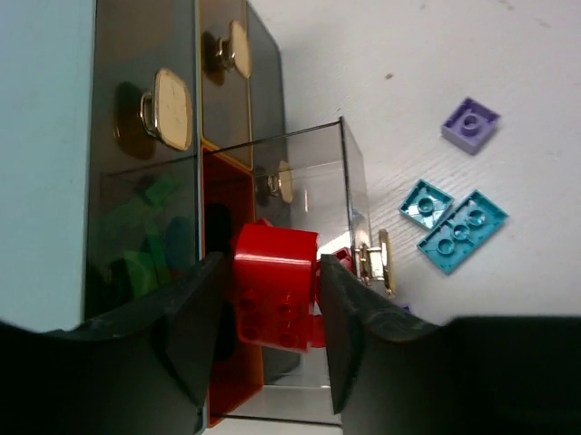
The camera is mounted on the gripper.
Query: How far is pixel column 186, row 412 from where the picture was taken? (in inches) Tell me briefly.
Result: That's 3.7 inches.
Query: Quick sanity check: pixel column 497, row 179 more than 20 inches out from the camera? Write 1 for yes and 0 for no.
Result: 0
Query: depth from camera for pixel column 441, row 118
(in inches) Tell me briefly.
Result: Its depth is about 12.5 inches.
Query: How far into the scene is pixel column 534, row 75, counting from the camera? (in inches) Tell me briefly.
Result: Roughly 11.6 inches from the viewpoint.
Query: Distance of pixel column 459, row 258 from the lens? (in inches) Tell me briefly.
Result: Maybe 10.9 inches.
Query: Depth of pixel column 347, row 43 from the viewer? (in inches) Tell me briefly.
Result: Roughly 14.3 inches.
Query: Camera-to-pixel column 25, row 94 range? (in inches) Tell me briefly.
Result: 6.5 inches, roughly.
Query: Length of the straight line joining pixel column 347, row 43 and pixel column 497, row 179? (in inches) Tell me briefly.
Result: My estimate is 7.8 inches.
